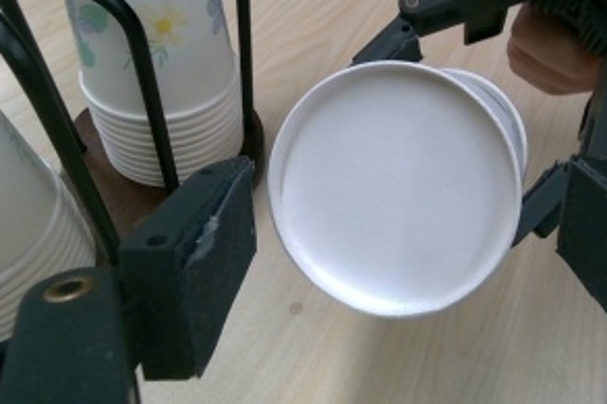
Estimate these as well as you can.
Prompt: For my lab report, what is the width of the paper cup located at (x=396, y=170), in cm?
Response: roughly 5.4 cm

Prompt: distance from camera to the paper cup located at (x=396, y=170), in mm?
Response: roughly 96 mm

